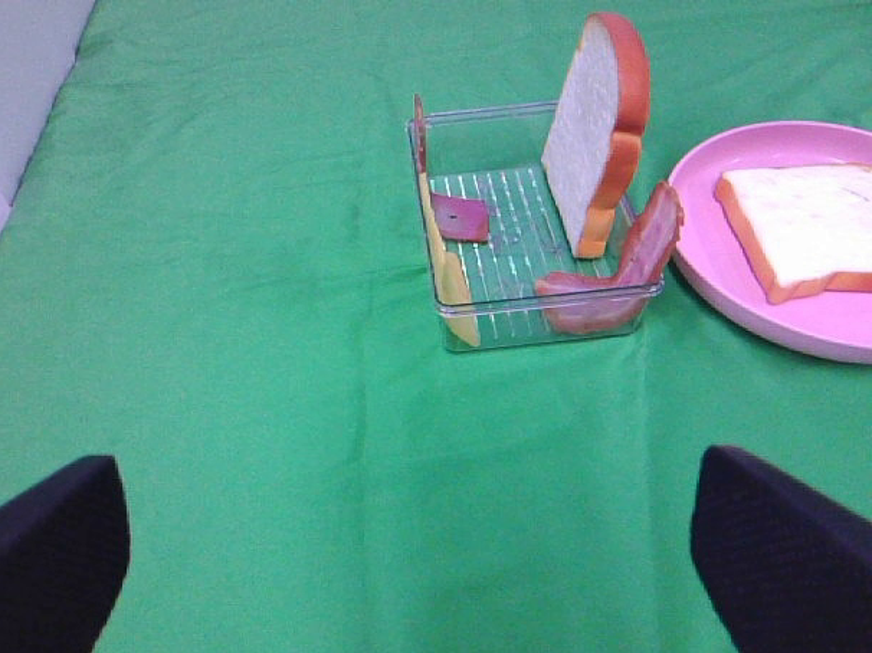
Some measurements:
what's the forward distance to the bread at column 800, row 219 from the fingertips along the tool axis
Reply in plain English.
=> Close to 353mm.
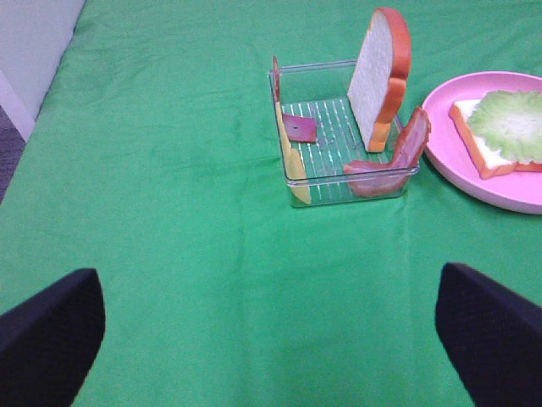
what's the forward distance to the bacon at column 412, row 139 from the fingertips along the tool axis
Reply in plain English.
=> Close to 299mm.
